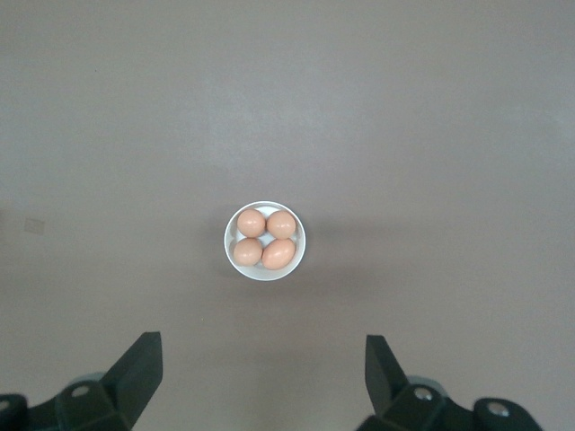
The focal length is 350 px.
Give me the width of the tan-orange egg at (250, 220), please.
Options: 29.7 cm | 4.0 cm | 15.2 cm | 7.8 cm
4.0 cm
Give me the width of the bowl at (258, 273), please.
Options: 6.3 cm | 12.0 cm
12.0 cm
